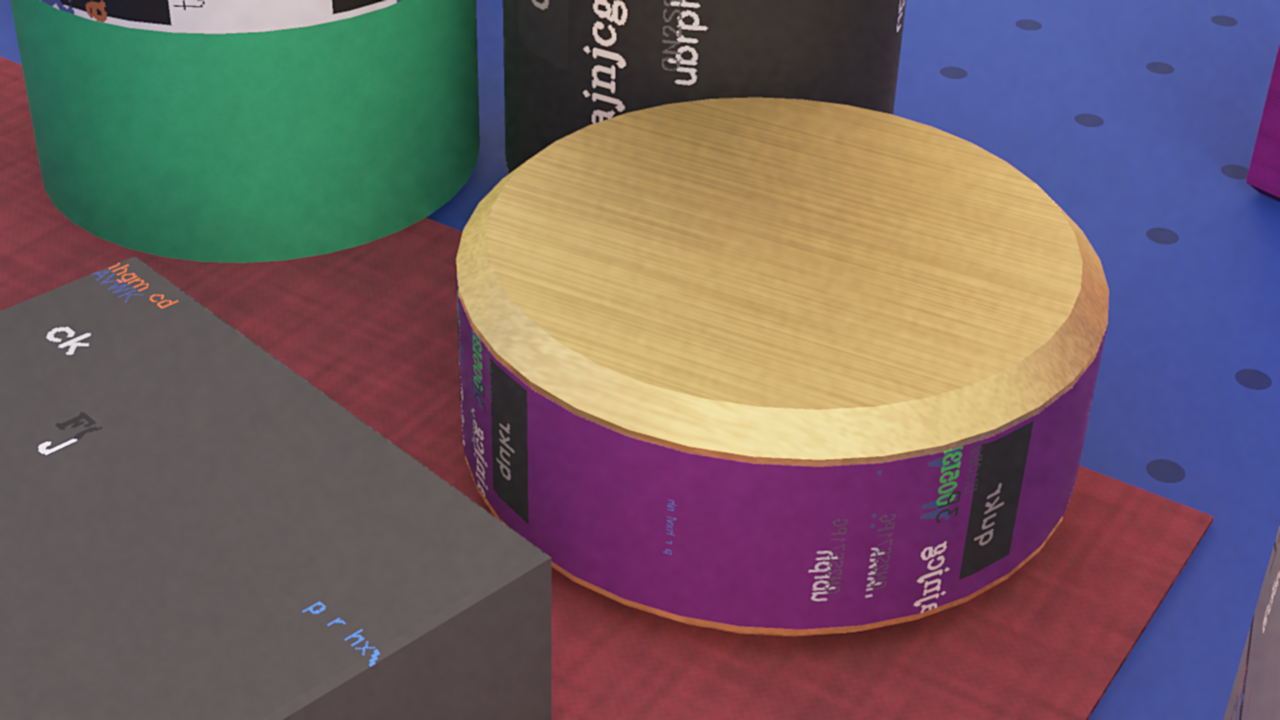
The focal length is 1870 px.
(1) distance from camera to the can at pixel [777, 363]? Roughly is fine.
Solution: It's roughly 22cm from the lens.
(2) Please verify whether the lens is less than 20cm from pixel [343, 185]. Return a boolean.
Solution: false
(3) Need depth of pixel [1023, 27] from the camera. Roughly is fine.
Solution: 38cm.
(4) For this image, is pixel [694, 709] less than 44cm away from the camera? Return a boolean.
Solution: true
(5) How much further from the camera does pixel [952, 550] appear to be than pixel [132, 689]? Roughly is fine.
Solution: Close to 4cm.
(6) How far from the camera would you say pixel [372, 147] is? Roughly is fine.
Solution: 30cm or so.
